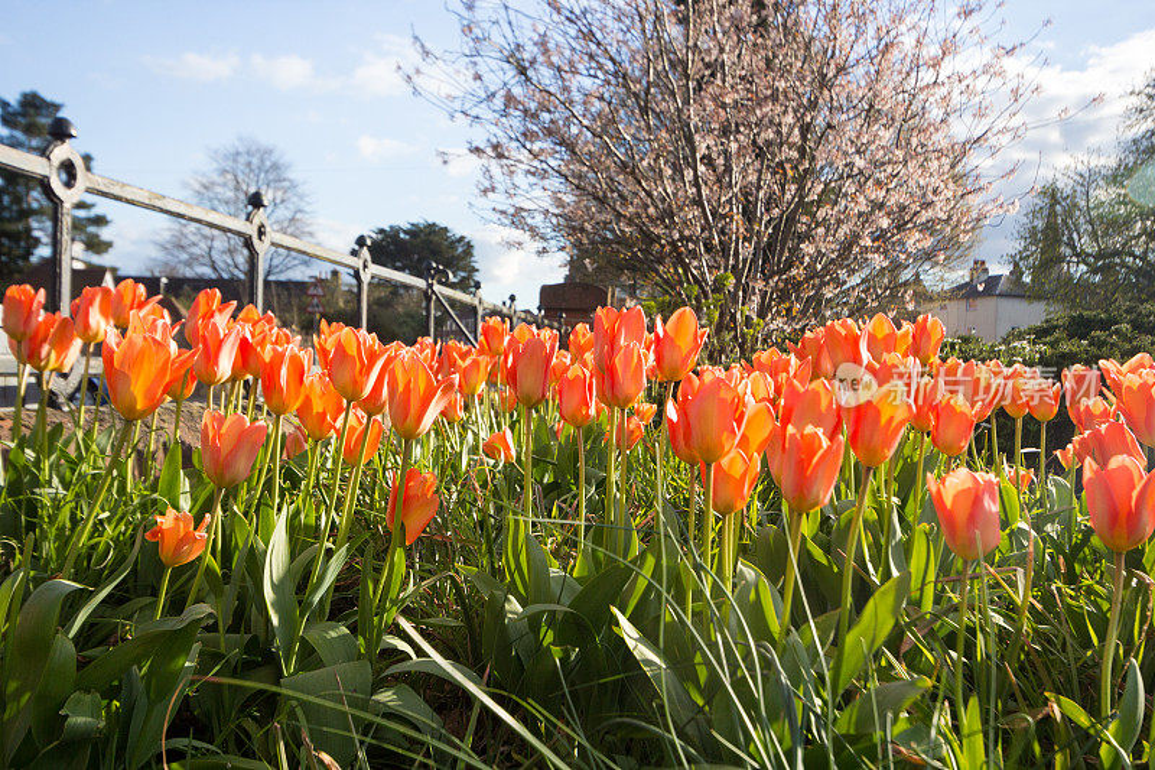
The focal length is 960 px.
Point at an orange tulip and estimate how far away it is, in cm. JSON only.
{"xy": [136, 371], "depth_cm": 71.0}
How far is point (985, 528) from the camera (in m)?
0.601
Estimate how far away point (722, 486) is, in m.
0.645
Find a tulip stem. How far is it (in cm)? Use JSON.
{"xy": [852, 552], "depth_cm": 61.8}
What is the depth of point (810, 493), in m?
0.609
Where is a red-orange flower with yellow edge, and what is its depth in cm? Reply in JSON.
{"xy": [415, 395], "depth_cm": 70.3}
